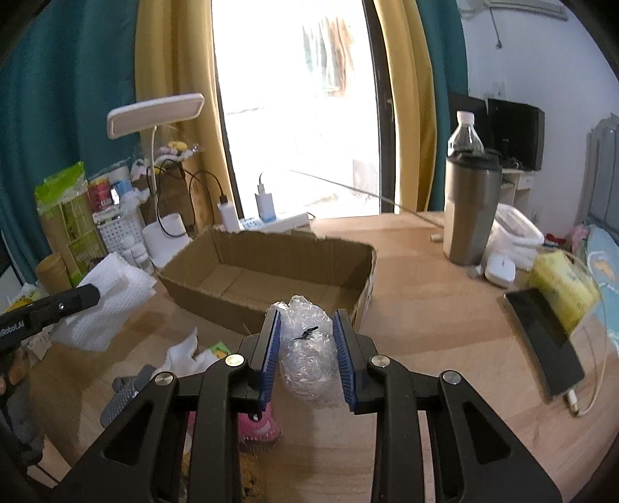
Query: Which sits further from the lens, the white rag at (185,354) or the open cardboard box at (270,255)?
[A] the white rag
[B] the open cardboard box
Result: [B] the open cardboard box
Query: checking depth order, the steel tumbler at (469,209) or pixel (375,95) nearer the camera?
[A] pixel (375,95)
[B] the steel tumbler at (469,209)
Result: [B] the steel tumbler at (469,209)
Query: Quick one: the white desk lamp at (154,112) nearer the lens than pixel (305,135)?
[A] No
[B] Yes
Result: [B] Yes
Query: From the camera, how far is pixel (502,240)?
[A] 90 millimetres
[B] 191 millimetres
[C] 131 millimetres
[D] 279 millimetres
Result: [D] 279 millimetres
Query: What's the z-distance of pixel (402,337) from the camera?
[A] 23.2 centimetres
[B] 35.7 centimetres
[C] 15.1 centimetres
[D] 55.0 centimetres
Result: [A] 23.2 centimetres
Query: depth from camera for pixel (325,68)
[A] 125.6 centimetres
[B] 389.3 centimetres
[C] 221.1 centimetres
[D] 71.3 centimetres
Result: [A] 125.6 centimetres
